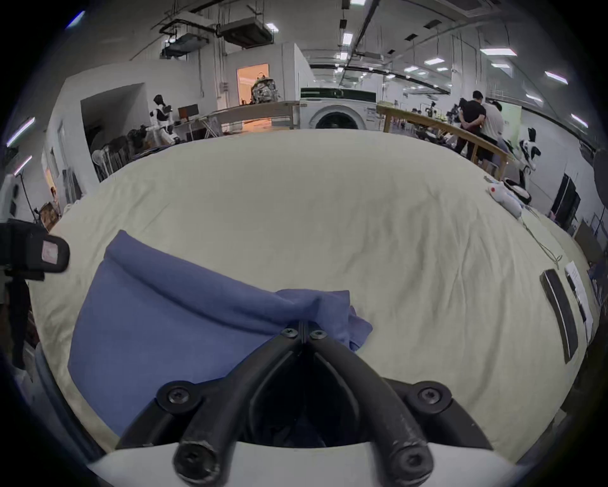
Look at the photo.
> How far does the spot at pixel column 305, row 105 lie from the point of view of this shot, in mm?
about 1113 millimeters
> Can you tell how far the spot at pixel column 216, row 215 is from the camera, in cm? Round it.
about 22 centimeters
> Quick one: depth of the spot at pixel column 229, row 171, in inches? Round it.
about 13 inches
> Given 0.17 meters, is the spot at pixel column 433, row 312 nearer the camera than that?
yes
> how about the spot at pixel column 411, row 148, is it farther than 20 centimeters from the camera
yes
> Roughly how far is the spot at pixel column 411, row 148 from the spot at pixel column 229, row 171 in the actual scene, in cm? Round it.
about 64 centimeters
